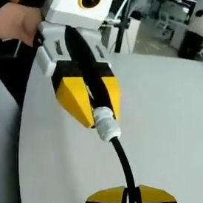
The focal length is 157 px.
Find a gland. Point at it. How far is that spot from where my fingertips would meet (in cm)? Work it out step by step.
Where the fingertips would meet: at (129, 182), depth: about 12.5 cm
Gland: at (106, 125), depth: about 13.3 cm
Forward = object depth - fingertip depth = 13.3 - 12.5 = 0.8 cm
Right of the fingertips: about -2.0 cm
Down from the fingertips: about -4.9 cm
Distance = sqrt(forward^2 + right^2 + down^2) = sqrt(0.8^2 + (-2.0)^2 + (-4.9)^2) = 5.4 cm
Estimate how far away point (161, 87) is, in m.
0.509
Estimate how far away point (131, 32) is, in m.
1.870
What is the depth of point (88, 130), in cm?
31.1
